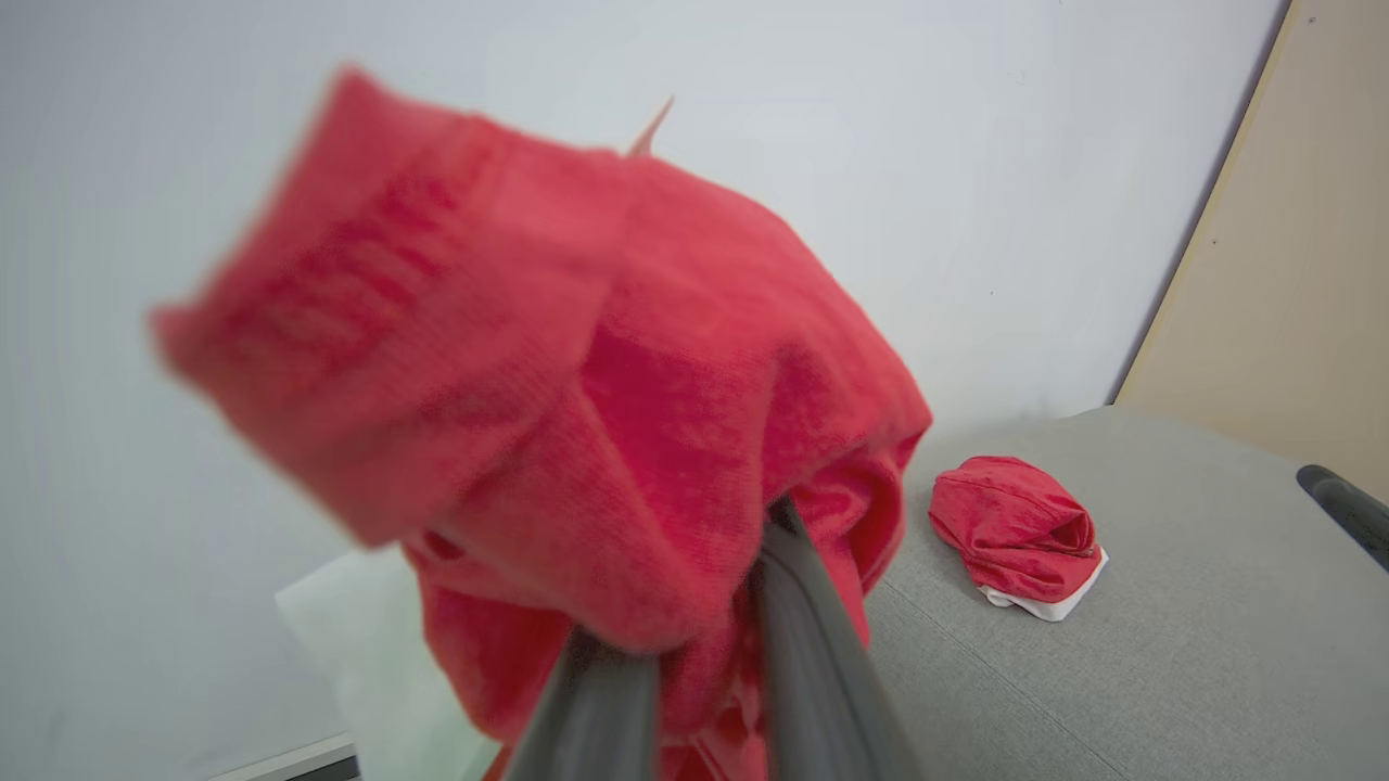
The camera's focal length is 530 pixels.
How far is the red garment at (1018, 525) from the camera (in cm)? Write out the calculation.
Physical span: about 11.8 cm
Endpoints: (965, 565), (1066, 490)
Span in the image = sqrt((1066 - 965)^2 + (565 - 490)^2) = 126 px
Depth = focal length * physical span / span in the image = 530 * 11.8 / 126 = 49.6 cm
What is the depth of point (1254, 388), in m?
1.158
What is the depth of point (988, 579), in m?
0.475
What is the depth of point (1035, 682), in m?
0.419
